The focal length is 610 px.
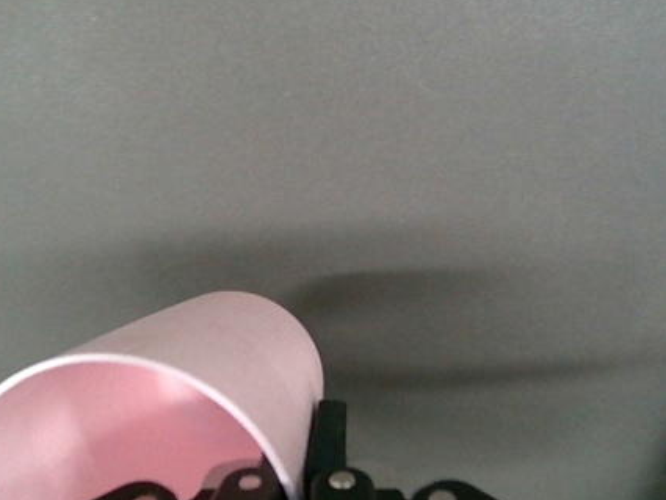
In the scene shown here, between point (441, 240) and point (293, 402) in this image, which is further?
point (441, 240)

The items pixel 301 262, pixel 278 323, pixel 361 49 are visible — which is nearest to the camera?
pixel 278 323

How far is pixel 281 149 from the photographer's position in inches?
8.61

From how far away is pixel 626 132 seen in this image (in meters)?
0.20

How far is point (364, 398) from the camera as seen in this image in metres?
0.24

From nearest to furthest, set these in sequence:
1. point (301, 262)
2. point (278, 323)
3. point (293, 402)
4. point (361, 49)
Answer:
point (293, 402)
point (278, 323)
point (361, 49)
point (301, 262)

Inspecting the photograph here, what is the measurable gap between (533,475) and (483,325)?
0.07 m

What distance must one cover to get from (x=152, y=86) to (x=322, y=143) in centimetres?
6.5

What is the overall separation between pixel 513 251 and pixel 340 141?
2.89 inches

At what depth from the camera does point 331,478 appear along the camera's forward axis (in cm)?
12.0

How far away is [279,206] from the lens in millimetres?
224

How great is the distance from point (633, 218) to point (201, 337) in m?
0.16

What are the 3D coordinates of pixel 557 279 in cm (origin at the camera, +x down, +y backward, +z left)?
(1.1, -21.9, -8.1)

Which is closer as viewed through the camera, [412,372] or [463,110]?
[463,110]

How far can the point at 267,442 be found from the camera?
12.2cm

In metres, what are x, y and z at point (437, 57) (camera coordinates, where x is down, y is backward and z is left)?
(-0.066, -0.205, -0.036)

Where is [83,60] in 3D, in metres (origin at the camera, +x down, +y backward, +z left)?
(-0.069, -0.219, 0.091)

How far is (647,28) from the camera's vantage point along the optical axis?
0.20 m

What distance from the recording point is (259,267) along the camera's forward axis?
0.756 feet

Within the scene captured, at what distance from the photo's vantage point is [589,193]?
0.690 feet

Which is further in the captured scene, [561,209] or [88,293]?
[88,293]

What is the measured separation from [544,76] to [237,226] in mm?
121

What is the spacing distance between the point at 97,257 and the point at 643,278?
20.4 centimetres
